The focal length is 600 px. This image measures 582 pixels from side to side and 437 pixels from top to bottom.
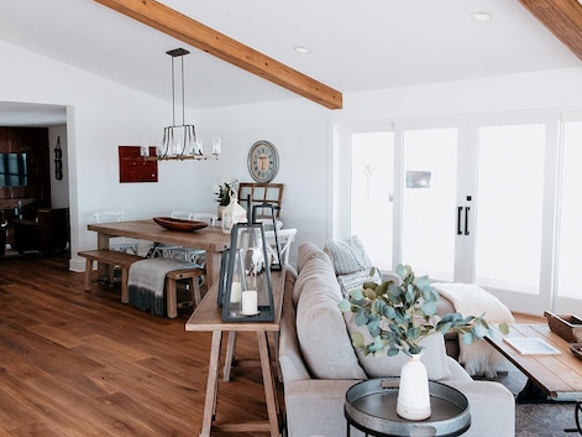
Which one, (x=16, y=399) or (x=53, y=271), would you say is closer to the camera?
(x=16, y=399)

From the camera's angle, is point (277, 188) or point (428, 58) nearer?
point (428, 58)

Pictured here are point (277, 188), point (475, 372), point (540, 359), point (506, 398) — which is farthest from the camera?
point (277, 188)

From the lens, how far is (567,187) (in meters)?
5.49

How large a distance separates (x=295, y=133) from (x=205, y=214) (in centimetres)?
161

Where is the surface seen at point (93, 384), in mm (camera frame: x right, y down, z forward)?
(-1322, 1107, 3954)

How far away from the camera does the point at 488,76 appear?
5772mm

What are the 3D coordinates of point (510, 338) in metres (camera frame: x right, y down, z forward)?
(1.29, 0.70, 3.52)

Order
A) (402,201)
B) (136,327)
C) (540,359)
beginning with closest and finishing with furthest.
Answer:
(540,359) → (136,327) → (402,201)

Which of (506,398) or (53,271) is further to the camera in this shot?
(53,271)

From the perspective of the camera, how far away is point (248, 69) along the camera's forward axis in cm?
614

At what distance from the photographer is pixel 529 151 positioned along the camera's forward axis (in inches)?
224

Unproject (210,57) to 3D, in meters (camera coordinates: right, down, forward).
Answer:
(-0.90, -1.80, 6.70)

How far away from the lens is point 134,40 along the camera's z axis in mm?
6456

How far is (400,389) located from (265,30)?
4.09 metres

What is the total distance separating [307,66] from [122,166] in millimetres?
3515

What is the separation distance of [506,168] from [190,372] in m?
3.61

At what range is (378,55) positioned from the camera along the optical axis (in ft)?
18.4

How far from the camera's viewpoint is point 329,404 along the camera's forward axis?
2351 millimetres

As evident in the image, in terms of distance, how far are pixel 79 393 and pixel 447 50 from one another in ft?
13.1

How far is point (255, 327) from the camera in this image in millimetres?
2674

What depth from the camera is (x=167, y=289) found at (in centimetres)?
573

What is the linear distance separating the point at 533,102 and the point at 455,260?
175 centimetres
